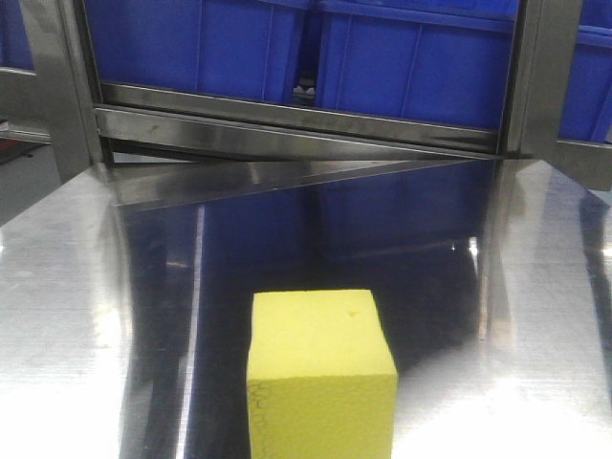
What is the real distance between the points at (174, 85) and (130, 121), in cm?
10.2
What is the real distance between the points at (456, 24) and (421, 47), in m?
0.054
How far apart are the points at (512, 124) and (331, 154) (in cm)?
25.1
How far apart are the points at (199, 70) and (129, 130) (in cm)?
13.9
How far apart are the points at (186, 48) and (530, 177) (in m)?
0.527
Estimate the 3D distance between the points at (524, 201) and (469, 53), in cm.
22.8
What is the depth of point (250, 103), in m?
0.692
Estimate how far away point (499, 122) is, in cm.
67.8
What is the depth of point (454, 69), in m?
0.689
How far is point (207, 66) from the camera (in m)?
0.699
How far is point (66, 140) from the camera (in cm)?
65.0
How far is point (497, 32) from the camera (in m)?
0.662
